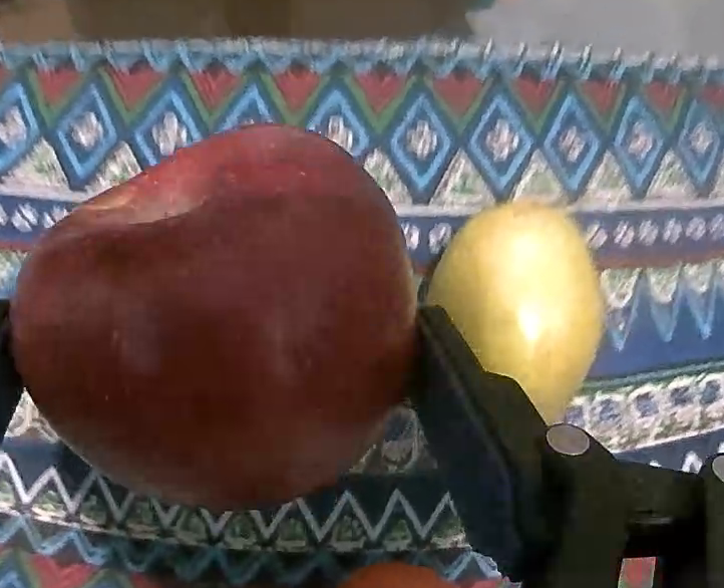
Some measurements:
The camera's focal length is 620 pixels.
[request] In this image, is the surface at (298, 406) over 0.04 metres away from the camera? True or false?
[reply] True.
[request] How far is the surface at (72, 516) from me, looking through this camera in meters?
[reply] 0.200 metres.
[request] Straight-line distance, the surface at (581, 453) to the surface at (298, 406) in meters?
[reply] 0.043 metres.
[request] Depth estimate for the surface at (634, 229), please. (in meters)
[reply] 0.263 metres.
